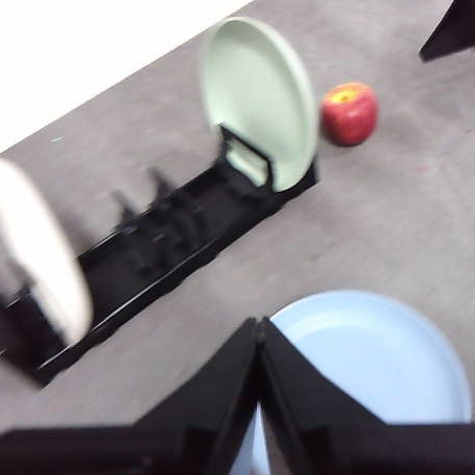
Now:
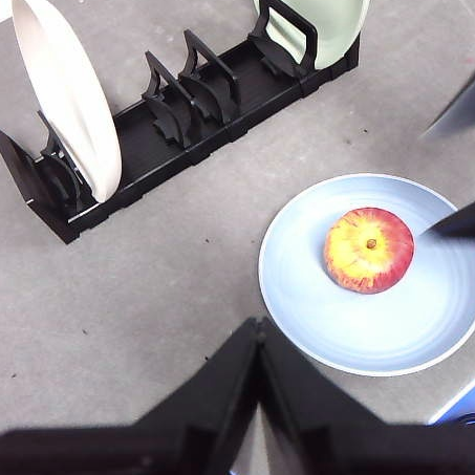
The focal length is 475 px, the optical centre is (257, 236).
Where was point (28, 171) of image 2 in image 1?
[0, 319]
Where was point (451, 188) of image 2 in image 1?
[419, 297]
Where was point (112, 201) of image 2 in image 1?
[84, 342]
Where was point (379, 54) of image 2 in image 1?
[337, 169]
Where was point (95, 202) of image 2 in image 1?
[68, 344]
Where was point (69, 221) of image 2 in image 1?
[41, 367]
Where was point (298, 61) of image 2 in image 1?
[261, 184]
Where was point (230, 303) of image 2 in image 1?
hidden
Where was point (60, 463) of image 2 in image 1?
on the gripper
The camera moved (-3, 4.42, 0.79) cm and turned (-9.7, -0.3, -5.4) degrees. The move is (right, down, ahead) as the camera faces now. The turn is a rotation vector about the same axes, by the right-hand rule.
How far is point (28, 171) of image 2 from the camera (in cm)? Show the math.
Match in image 1: (0, 319)
Lens distortion: small
With the camera's turn undone = (0, 319) rotated by (9.7, 0.3, 5.4) degrees = (3, 214)
Parallax in y = 214 - 171 = 43 px
Pixels from centre = 214 - 236 = -22 px
Depth = (focal length × move down - pixels from centre × move ahead) / parallax = (475 × 4.42 - (-22) × 0.79) / 43 = (2099.5 - (-17.38)) / 43 = 2116.88 / 43 = 49.2 cm
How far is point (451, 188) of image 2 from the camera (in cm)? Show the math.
Match in image 1: (419, 297)
Lens distortion: small
With the camera's turn undone = (419, 297) rotated by (9.7, 0.3, 5.4) degrees = (418, 231)
Parallax in y = 231 - 188 = 43 px
Pixels from centre = 231 - 236 = -5 px
Depth = (focal length × move down - pixels from centre × move ahead) / parallax = (475 × 4.42 - (-5) × 0.79) / 43 = (2099.5 - (-3.95)) / 43 = 2103.45 / 43 = 48.9 cm
